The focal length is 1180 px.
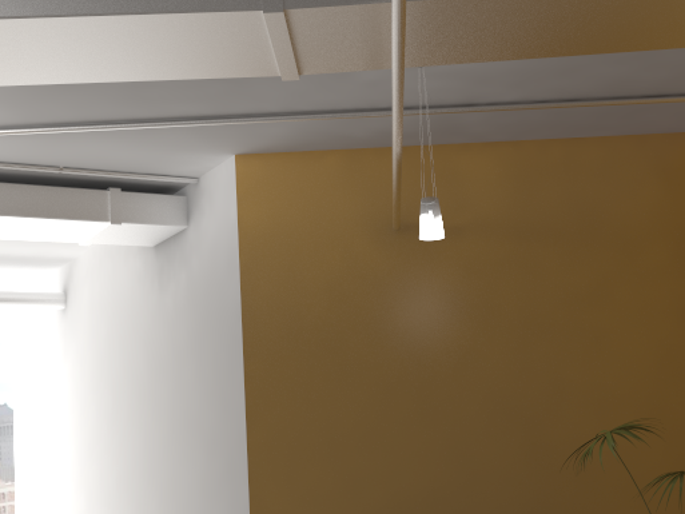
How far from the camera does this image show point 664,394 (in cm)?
982

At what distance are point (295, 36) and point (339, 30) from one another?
238 millimetres

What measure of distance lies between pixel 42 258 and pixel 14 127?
17.8 feet

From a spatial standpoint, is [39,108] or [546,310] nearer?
[39,108]

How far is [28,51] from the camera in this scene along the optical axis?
6.42 meters

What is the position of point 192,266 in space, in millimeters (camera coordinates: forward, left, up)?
(11134, 1376, -92)

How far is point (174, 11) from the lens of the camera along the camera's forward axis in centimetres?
595

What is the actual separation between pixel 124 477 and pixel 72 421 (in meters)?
2.08

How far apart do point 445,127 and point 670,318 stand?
2525 millimetres

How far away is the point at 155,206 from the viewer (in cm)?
1116

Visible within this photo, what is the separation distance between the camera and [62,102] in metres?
8.77

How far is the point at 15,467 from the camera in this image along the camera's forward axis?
1690 cm

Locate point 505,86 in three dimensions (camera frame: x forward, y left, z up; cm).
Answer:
(878, -121, 127)

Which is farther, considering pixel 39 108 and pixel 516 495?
pixel 516 495

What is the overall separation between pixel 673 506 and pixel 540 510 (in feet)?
3.70

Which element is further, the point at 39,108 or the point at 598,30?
the point at 39,108

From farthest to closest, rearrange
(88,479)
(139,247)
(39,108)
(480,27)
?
(88,479) → (139,247) → (39,108) → (480,27)

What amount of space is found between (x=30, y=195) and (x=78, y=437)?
456 centimetres

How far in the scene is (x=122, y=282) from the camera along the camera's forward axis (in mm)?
12996

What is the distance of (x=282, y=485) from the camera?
32.2 ft

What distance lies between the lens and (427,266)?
10.1m

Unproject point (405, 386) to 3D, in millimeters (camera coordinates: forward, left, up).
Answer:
(9926, -530, -1091)

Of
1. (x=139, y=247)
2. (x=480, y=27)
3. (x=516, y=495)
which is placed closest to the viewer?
(x=480, y=27)
